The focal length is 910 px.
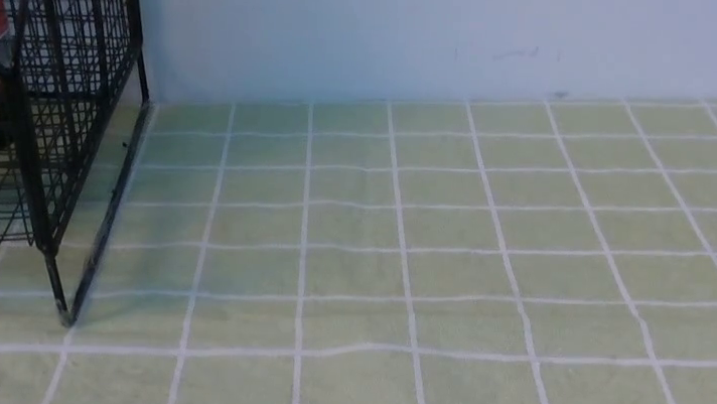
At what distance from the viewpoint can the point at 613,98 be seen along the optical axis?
1.930 feet

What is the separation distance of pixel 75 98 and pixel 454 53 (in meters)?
0.24

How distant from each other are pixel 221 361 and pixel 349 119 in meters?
0.23

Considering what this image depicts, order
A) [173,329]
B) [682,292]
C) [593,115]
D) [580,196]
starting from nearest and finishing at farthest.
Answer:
[173,329], [682,292], [580,196], [593,115]

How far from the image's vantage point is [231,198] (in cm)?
47.7

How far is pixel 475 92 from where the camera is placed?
585 millimetres

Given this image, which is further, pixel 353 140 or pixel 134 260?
pixel 353 140

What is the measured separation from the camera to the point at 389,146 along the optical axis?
530 mm

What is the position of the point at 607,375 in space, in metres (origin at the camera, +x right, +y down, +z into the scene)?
(0.098, 0.069, 0.365)

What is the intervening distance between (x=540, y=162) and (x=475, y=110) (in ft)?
0.24

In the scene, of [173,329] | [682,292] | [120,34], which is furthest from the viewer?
[120,34]

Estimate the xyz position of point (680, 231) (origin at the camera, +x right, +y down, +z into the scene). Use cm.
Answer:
(15.5, 1.5, 45.7)

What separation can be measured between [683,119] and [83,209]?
1.152 feet

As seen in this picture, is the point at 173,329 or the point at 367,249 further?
the point at 367,249

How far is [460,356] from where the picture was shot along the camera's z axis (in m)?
0.37

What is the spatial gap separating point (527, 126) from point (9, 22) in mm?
295

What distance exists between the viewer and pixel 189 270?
0.42 meters

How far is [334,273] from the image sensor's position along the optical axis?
420 mm

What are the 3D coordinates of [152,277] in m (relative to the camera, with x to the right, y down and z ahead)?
(-0.095, 0.035, 0.415)

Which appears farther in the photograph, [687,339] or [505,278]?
[505,278]

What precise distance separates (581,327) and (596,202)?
0.11m

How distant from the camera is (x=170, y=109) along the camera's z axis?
0.57 m

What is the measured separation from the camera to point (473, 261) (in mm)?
432
